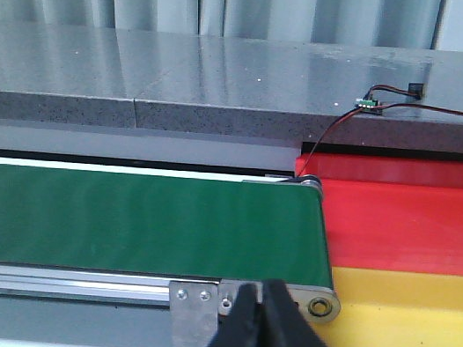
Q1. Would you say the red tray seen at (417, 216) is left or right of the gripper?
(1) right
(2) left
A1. (1)

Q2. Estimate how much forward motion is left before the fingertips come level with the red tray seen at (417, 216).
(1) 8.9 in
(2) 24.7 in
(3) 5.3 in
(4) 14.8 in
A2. (4)

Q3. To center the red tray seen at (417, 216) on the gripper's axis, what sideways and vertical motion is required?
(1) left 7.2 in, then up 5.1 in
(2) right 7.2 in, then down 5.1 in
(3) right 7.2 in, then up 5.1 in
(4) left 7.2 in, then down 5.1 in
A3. (2)

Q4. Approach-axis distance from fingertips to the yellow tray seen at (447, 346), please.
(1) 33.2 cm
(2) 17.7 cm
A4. (2)

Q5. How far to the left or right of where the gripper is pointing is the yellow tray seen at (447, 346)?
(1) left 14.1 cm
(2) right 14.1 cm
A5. (2)

